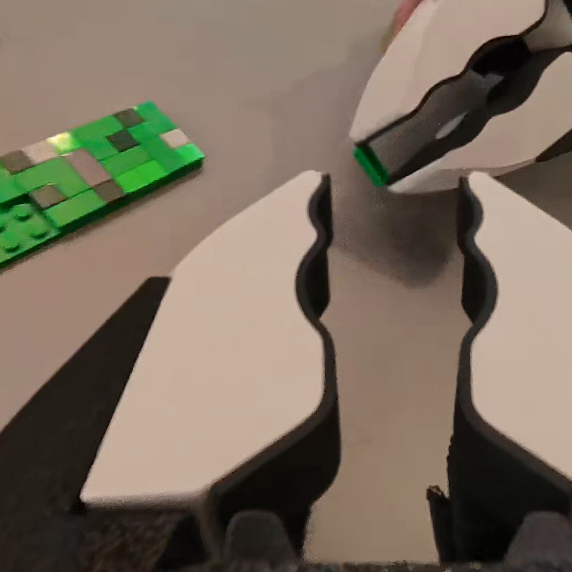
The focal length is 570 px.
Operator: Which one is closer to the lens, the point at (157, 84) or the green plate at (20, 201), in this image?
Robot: The green plate at (20, 201) is closer to the camera.
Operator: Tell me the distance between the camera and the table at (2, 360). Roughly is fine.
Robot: It's about 0.18 m away.
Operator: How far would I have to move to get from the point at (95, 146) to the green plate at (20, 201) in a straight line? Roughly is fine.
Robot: That's roughly 0.03 m.
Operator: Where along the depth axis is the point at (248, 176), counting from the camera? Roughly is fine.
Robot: It's about 0.23 m away.
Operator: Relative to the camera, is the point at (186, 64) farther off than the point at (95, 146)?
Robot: Yes.
